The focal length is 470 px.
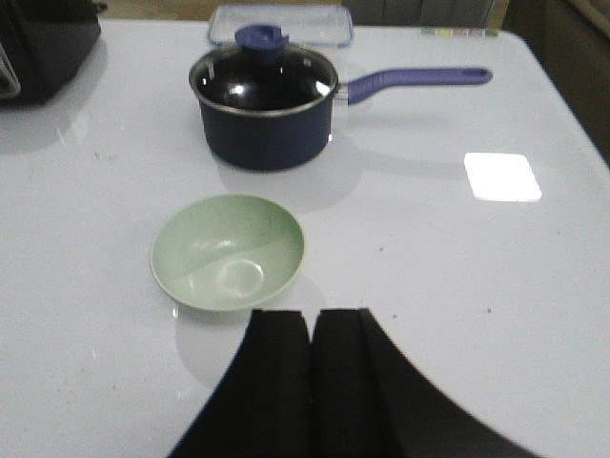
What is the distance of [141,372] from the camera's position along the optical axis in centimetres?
39.0

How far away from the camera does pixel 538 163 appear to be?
0.593m

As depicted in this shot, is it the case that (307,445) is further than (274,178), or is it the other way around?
(274,178)

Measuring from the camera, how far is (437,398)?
0.081m

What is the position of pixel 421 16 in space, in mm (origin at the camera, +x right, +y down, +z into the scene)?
(269, -451, 1062)

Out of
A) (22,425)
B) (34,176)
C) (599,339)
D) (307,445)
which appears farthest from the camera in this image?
(34,176)

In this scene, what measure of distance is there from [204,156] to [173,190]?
6.8cm

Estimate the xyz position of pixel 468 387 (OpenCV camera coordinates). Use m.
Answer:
(0.136, 0.139, 0.387)

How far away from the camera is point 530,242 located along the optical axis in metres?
0.500

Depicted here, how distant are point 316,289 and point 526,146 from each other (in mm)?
362

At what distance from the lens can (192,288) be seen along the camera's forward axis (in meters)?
0.450

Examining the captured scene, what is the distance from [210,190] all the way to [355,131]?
216mm

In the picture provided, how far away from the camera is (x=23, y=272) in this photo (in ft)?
1.495

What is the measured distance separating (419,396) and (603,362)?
41.5cm

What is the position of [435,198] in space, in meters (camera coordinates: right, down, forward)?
(0.154, -0.022, 0.544)

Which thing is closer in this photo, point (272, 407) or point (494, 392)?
point (272, 407)

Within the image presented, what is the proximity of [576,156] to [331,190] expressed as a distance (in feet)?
1.060

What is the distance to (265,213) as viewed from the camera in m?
0.461

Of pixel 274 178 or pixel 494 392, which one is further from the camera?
pixel 274 178

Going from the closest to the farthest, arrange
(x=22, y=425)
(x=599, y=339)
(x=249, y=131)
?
(x=22, y=425), (x=599, y=339), (x=249, y=131)

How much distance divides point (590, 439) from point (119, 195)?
1.641 feet

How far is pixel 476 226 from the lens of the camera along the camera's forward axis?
51.5cm

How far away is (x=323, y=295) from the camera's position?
1.466 feet
